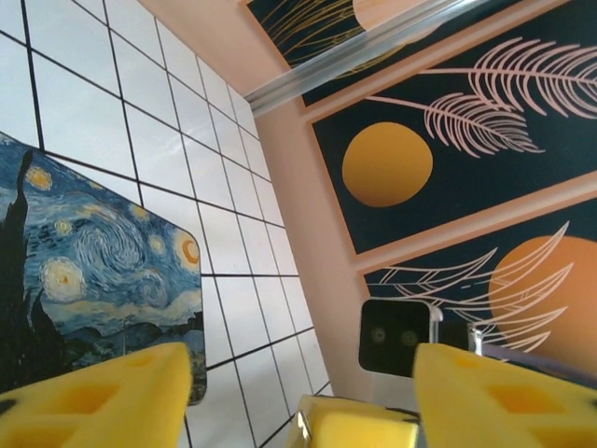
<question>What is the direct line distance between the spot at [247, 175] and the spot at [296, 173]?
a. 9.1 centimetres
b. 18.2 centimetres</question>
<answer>b</answer>
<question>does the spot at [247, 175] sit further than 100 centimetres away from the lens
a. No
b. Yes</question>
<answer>a</answer>
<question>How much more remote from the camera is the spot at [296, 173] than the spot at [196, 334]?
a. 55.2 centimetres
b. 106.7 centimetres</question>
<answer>a</answer>
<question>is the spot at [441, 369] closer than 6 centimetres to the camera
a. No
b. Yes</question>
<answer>a</answer>
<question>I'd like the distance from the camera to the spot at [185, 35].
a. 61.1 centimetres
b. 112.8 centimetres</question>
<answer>a</answer>
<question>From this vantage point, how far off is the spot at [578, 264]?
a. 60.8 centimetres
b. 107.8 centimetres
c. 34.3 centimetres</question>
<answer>a</answer>
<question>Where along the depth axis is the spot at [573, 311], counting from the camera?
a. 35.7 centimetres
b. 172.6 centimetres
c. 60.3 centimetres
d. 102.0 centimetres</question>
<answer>c</answer>
